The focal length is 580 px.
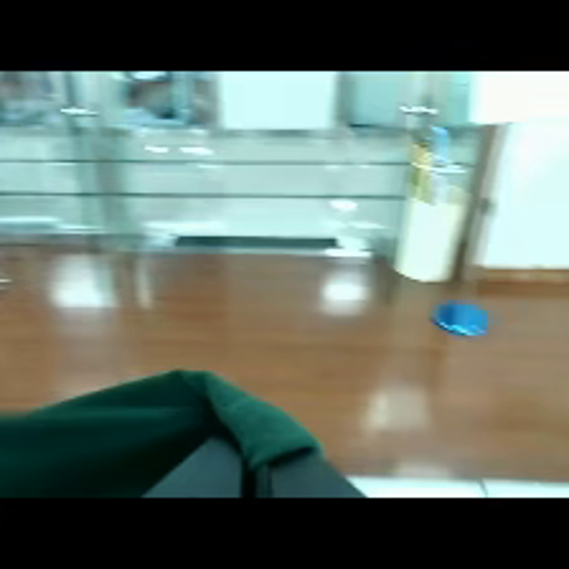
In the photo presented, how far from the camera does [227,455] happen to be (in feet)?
0.513

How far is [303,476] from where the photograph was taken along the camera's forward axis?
0.142m

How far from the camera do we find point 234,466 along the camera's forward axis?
15.2 centimetres

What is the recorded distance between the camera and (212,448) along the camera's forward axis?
0.159 meters
